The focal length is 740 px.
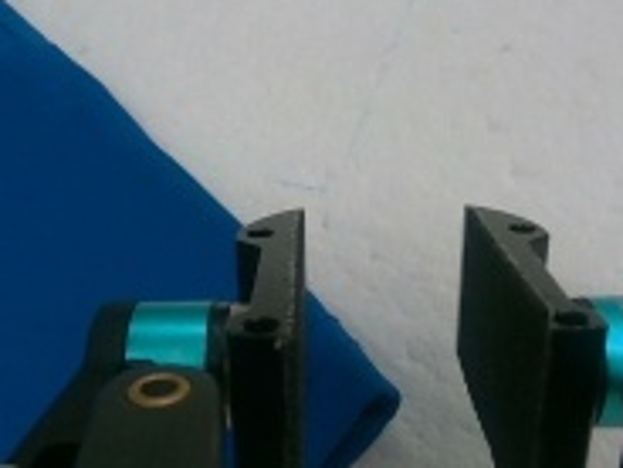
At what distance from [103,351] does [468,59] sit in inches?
4.36

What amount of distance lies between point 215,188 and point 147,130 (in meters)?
0.03

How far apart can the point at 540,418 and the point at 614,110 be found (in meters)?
0.09

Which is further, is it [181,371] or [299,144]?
[299,144]

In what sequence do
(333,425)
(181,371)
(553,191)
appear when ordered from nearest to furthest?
(181,371), (333,425), (553,191)

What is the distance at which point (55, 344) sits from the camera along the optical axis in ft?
0.47

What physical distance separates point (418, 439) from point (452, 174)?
54 mm

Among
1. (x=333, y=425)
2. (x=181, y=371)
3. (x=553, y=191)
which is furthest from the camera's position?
(x=553, y=191)

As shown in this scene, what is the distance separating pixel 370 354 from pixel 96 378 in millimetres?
62

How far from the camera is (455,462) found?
0.385ft

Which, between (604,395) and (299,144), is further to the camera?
(299,144)

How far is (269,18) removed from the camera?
0.18m

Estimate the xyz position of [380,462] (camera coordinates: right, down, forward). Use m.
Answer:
(0.012, 0.038, 0.120)

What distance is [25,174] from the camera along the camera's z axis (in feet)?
0.54

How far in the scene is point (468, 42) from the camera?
0.539 ft

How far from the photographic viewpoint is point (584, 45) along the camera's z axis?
0.513ft

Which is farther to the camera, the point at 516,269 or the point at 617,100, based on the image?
the point at 617,100

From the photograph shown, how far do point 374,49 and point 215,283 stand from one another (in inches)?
2.70

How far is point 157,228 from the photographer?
150 mm

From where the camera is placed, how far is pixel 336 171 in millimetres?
153

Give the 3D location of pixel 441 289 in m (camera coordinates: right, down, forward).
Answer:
(0.024, 0.010, 0.134)

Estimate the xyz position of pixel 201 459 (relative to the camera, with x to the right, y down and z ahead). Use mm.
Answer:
(-9, 19, 60)

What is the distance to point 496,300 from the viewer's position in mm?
94
